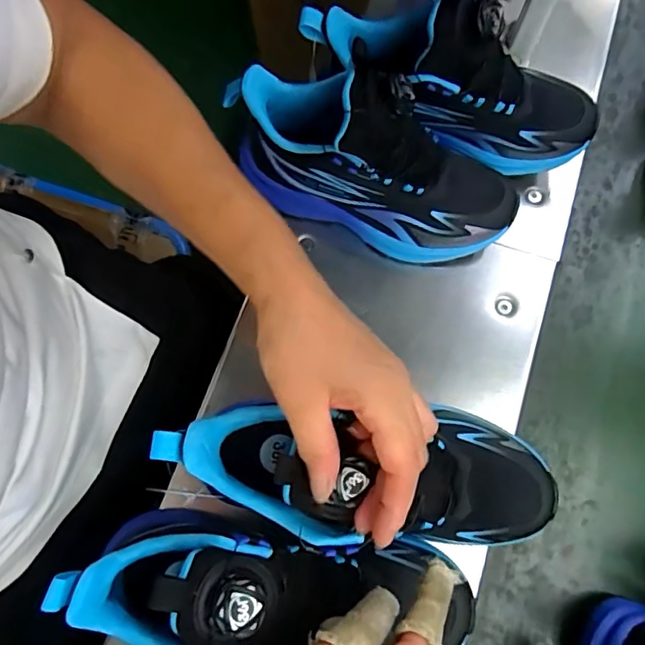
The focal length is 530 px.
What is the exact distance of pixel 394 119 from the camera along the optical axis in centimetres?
34.8

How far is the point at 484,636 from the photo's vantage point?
381mm

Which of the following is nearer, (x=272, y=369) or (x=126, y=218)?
(x=272, y=369)

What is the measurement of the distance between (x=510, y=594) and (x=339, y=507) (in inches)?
7.71

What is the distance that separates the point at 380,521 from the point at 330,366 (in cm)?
8.2

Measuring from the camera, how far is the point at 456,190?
0.40m

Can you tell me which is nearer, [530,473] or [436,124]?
[530,473]

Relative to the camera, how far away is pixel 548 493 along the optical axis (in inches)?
13.56

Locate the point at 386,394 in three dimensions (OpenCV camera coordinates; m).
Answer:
(0.030, 0.034, 0.247)

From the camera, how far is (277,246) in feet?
0.85

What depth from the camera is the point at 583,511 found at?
0.41 metres

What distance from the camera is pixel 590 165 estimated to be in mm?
489

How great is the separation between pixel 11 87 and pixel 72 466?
0.841 ft

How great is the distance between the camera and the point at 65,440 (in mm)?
380

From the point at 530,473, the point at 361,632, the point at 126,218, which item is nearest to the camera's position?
the point at 361,632

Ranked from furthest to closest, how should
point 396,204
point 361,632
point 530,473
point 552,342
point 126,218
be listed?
1. point 126,218
2. point 552,342
3. point 396,204
4. point 530,473
5. point 361,632

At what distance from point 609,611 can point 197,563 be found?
11.51 inches

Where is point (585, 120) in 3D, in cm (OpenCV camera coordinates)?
(21.0, -16.1, 41.9)

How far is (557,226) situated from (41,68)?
24.80 inches

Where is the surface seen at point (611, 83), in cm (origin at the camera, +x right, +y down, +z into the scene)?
(28.6, -23.6, 51.9)

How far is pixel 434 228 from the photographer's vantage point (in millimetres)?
407

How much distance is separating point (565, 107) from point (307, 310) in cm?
30.6

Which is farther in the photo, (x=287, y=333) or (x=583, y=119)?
(x=583, y=119)
